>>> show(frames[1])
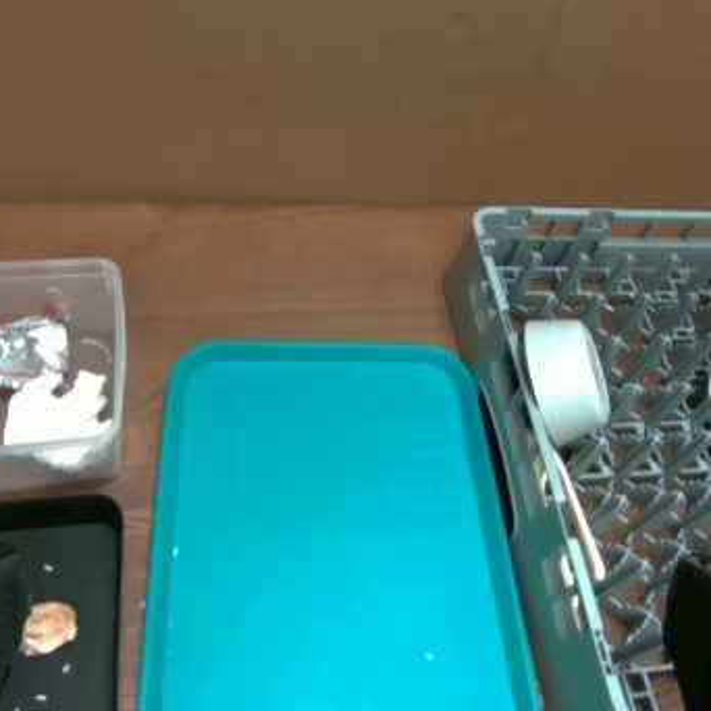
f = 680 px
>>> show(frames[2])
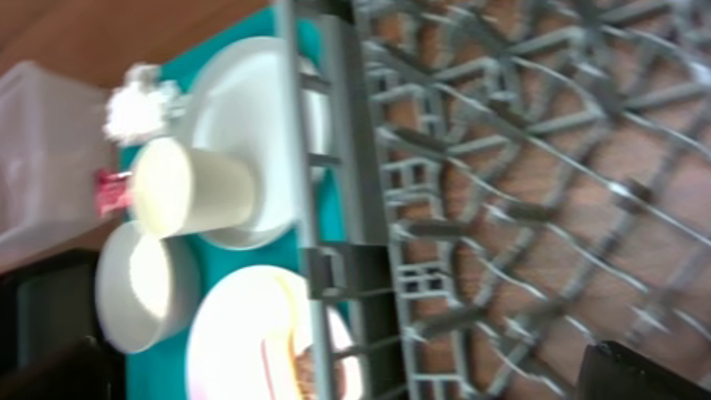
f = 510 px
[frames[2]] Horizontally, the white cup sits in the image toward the left.
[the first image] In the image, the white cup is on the right.
